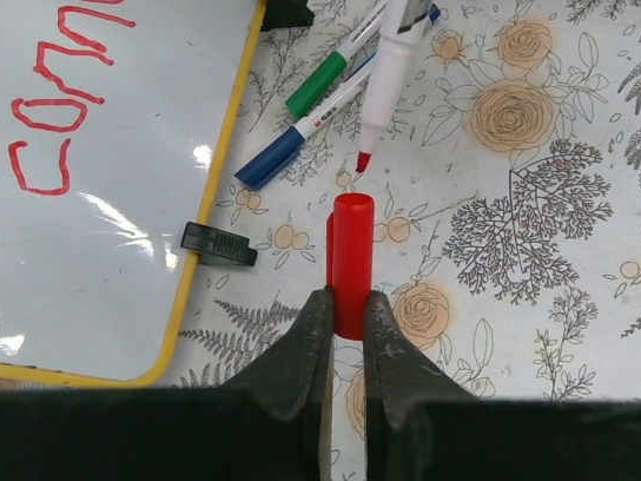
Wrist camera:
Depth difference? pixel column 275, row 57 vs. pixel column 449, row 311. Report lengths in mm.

approx. 82 mm

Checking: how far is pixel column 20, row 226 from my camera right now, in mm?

approx. 227 mm

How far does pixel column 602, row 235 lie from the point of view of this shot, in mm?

approx. 209 mm

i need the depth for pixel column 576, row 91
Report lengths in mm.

approx. 232 mm

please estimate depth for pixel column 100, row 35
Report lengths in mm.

approx. 252 mm

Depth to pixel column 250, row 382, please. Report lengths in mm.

approx. 81 mm

